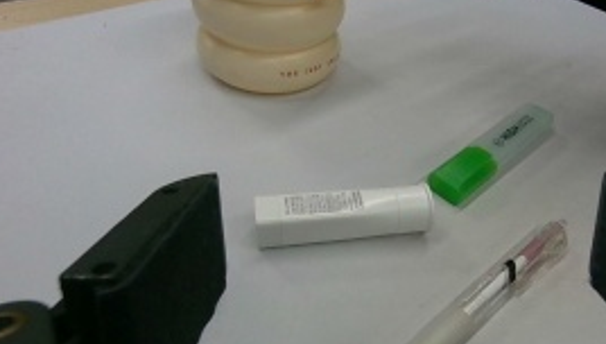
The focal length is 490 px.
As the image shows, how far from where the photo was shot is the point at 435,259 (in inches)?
9.66

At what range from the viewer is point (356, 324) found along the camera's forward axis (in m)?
0.22

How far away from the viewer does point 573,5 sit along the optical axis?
0.51 meters

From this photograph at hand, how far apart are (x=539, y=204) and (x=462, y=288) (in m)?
0.09

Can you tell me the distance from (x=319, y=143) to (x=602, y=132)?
21.1 cm

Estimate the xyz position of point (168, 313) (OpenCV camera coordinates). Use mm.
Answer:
(-19, 21, 76)

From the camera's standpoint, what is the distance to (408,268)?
0.788 feet

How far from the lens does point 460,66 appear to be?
39.5 centimetres

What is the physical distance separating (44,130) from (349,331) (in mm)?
216

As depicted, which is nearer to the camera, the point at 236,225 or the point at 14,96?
the point at 236,225

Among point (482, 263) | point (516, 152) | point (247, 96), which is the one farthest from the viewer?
point (247, 96)

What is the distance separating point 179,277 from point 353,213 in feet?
0.55

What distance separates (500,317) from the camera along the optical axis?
0.22m

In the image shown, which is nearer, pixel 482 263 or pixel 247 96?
pixel 482 263

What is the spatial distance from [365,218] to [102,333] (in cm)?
18.3

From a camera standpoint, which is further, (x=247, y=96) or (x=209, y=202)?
(x=247, y=96)

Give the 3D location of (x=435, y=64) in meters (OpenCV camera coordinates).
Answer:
(0.110, -0.089, 0.394)

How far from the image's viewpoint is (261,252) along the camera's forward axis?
245 mm

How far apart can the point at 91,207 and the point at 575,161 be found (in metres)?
0.29

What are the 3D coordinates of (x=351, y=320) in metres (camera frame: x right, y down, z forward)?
(0.022, 0.066, 0.219)

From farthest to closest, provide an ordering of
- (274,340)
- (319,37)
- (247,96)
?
1. (247,96)
2. (319,37)
3. (274,340)

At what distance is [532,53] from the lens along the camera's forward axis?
1.381 ft

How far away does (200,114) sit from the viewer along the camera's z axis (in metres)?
0.33
